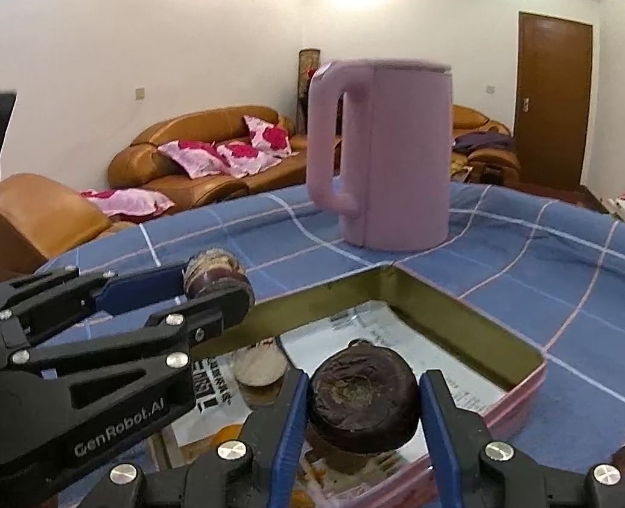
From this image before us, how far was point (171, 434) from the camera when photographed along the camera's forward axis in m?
0.190

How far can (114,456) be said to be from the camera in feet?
0.275

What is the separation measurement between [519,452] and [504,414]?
0.099 metres

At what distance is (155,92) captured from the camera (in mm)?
2550

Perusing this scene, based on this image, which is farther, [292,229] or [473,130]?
[473,130]

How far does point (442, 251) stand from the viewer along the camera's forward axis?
39.9cm

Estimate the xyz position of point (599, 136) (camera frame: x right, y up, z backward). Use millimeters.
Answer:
(2963, 1338, -2908)

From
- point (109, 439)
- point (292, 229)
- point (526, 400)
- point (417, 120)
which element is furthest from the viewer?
point (292, 229)

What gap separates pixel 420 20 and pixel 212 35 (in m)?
2.298

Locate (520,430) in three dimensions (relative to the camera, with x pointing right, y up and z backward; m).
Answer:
(0.119, -0.102, -0.173)

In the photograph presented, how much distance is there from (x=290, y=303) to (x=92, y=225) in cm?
102.9

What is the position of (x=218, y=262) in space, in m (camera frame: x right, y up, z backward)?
(-0.047, -0.004, -0.180)

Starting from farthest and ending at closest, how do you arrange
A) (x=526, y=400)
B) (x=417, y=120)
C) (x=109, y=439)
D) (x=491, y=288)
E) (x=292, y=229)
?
(x=292, y=229) → (x=417, y=120) → (x=491, y=288) → (x=526, y=400) → (x=109, y=439)

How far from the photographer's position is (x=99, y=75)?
2.089 metres

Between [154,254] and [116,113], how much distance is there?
8.275 feet

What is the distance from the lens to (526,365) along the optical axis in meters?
0.180

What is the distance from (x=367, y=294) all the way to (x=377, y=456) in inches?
5.33

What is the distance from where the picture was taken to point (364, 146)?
376 millimetres

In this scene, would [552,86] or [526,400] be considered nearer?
[526,400]

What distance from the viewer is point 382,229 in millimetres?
405

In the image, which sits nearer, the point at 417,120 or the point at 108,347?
the point at 108,347

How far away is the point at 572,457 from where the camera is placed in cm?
14.6
